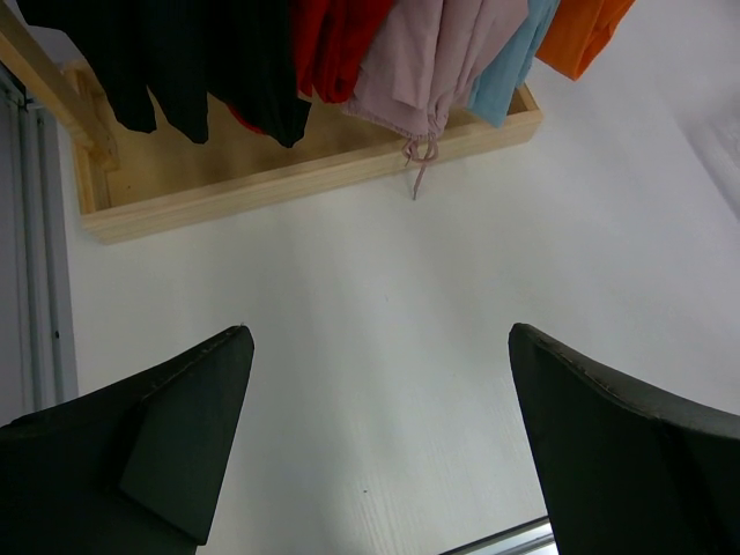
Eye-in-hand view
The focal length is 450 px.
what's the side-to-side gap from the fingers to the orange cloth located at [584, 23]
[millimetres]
right by 172 millimetres
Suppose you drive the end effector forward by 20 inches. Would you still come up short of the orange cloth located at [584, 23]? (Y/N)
N
